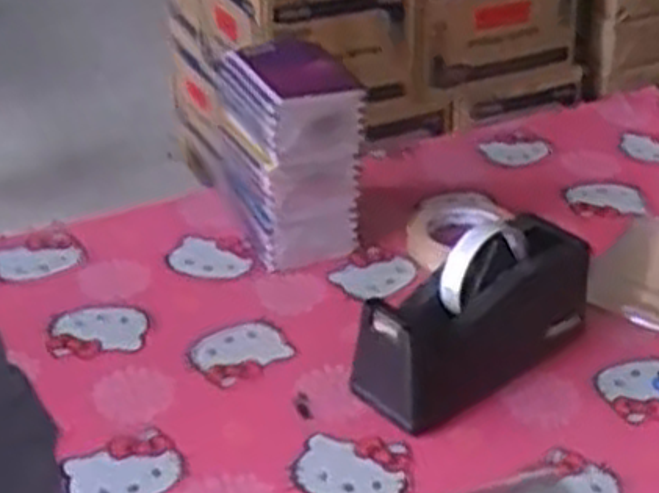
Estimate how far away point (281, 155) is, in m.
1.013
